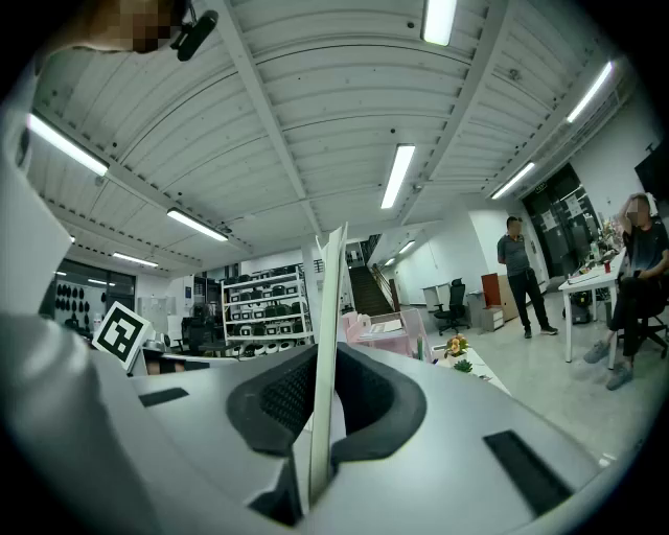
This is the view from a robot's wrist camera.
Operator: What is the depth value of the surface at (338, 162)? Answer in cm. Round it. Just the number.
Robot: 191
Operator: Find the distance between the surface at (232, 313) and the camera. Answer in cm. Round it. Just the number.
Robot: 345
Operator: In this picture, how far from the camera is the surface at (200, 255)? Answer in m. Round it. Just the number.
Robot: 3.70
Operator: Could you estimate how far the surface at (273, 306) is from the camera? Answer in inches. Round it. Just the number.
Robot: 131
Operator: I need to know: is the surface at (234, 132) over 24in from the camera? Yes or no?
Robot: yes
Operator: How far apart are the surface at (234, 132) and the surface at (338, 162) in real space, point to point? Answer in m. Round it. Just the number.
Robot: 1.31
